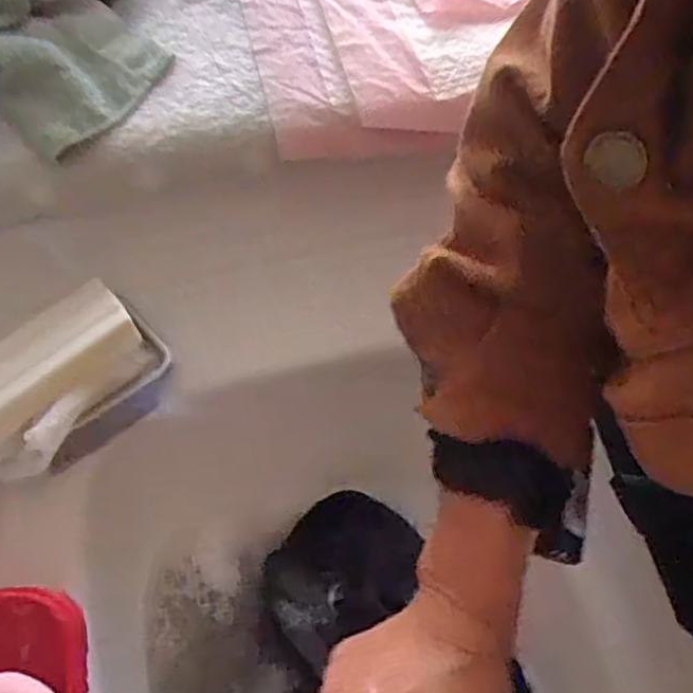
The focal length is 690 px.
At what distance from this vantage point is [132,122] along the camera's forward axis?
43.1 centimetres

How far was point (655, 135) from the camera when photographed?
0.560 ft

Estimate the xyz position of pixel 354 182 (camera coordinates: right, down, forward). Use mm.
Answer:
(5, -110, 466)

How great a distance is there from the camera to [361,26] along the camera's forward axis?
47.3cm

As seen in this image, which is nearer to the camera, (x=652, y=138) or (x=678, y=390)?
(x=652, y=138)

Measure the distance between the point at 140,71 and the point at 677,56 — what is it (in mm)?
370

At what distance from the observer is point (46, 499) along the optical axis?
0.425 meters

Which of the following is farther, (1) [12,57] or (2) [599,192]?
(1) [12,57]

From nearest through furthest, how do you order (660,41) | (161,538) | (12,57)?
(660,41)
(12,57)
(161,538)

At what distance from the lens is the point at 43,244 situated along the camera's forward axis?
1.410 feet

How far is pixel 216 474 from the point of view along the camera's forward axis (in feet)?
1.526

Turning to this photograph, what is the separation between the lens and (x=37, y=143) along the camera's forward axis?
0.410 m

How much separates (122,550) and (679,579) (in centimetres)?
39.9

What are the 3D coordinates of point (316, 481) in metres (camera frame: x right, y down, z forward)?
(-0.021, 0.095, 0.483)

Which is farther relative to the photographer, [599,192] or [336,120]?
[336,120]

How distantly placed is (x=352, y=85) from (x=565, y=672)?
45.9 cm

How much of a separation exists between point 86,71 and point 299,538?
13.35 inches

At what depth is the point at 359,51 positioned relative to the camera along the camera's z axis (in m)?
0.461

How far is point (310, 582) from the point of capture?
18.46 inches

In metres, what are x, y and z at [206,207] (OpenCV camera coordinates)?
(-0.091, -0.090, 0.447)

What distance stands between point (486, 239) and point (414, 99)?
0.676 ft

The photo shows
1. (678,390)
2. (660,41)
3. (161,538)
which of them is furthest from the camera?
(161,538)

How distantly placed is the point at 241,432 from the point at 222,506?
0.177 feet
